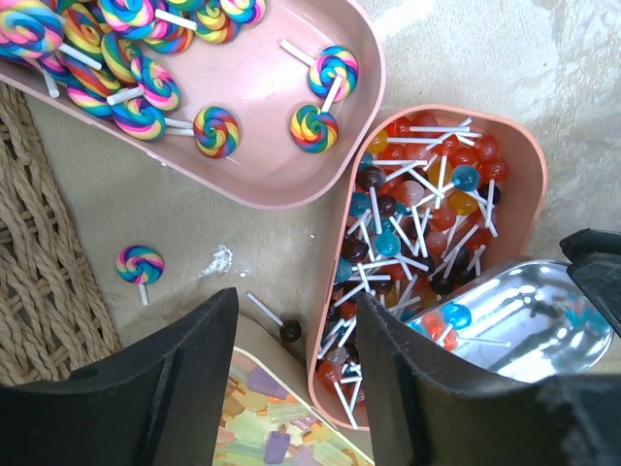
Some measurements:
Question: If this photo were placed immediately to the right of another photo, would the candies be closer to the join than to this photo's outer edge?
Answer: no

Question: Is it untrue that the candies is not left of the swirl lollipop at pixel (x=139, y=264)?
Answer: no

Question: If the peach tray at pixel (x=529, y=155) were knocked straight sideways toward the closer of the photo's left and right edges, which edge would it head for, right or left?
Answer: right

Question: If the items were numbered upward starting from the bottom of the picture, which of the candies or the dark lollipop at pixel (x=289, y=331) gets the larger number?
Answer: the candies

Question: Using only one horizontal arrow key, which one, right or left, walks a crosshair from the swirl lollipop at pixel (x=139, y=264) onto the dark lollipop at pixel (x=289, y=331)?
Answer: right

